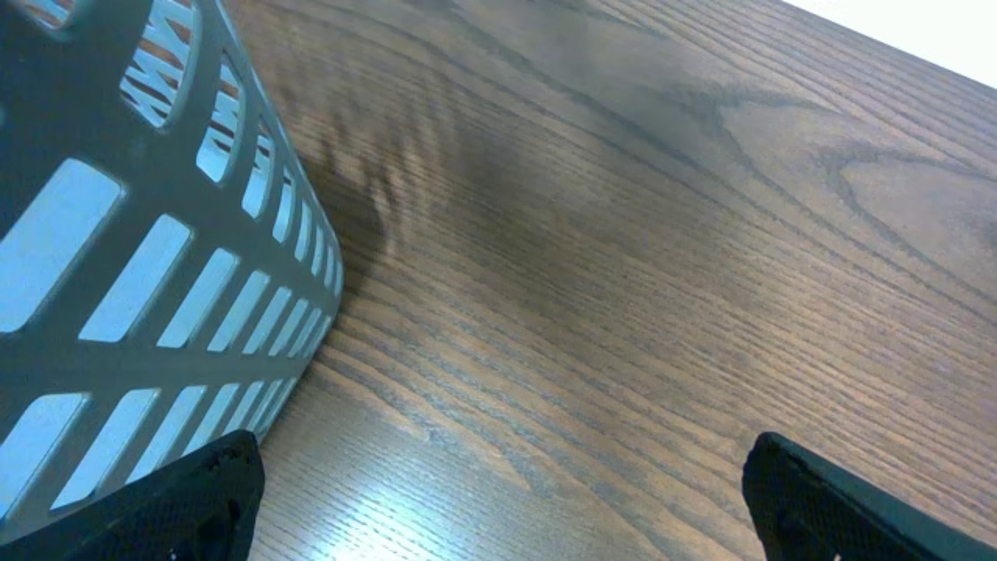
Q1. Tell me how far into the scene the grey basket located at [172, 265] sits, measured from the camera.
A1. The image puts the grey basket at a depth of 9.9 centimeters.

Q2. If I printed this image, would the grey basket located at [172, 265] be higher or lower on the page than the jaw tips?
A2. The grey basket located at [172, 265] is higher in the image.

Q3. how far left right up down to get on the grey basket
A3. Pointing the fingers straight at the grey basket calls for a shift of 6.4 centimeters left and 3.1 centimeters up.

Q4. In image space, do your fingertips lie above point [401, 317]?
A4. No.

